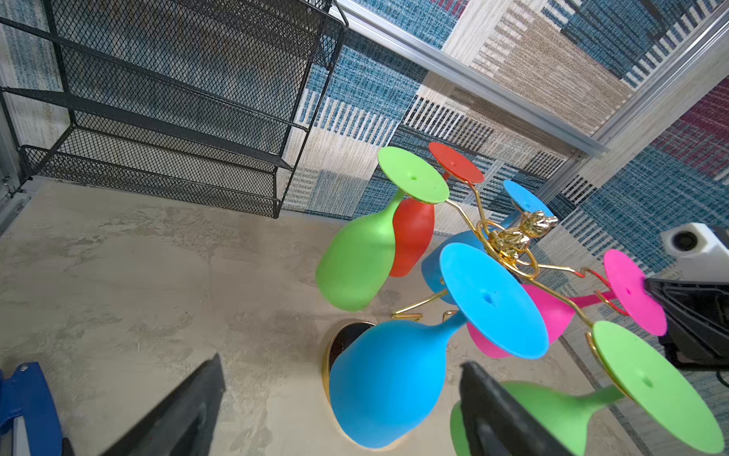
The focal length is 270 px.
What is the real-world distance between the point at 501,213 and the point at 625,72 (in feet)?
1.355

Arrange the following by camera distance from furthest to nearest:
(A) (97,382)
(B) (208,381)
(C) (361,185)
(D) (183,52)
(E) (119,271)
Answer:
(C) (361,185) > (D) (183,52) > (E) (119,271) > (A) (97,382) > (B) (208,381)

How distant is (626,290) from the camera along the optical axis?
27.9cm

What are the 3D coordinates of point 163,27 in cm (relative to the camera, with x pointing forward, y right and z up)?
(35.8, -29.0, 26.9)

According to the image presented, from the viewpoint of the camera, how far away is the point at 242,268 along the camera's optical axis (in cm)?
46.0

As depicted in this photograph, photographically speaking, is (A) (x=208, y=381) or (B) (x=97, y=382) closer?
(A) (x=208, y=381)

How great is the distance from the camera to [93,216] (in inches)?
15.47

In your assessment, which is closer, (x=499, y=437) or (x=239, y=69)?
(x=499, y=437)

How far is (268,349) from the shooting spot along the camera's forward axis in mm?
392

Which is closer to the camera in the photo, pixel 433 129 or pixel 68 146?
pixel 68 146

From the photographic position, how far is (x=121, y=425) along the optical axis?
0.269m

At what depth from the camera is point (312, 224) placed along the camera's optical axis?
24.44 inches

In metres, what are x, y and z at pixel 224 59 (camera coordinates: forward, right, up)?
(0.407, -0.224, 0.251)

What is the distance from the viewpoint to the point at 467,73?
495 millimetres

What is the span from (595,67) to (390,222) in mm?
678

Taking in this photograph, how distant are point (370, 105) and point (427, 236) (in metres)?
0.291

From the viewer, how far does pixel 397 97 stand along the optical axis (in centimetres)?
54.8

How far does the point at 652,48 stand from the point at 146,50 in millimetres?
989

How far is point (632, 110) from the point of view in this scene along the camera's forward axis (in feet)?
2.389

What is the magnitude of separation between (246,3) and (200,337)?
1.417 ft

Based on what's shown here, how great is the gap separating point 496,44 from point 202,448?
26.07 inches

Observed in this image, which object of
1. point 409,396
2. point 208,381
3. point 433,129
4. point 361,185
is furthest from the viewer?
point 361,185

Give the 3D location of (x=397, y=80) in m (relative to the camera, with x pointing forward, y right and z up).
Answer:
(0.523, 0.060, 0.265)
